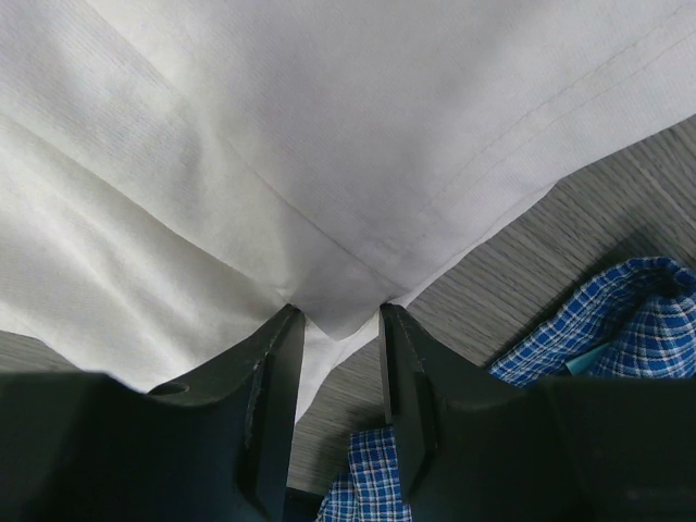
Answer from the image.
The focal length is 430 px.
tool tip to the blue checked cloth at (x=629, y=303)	110 mm
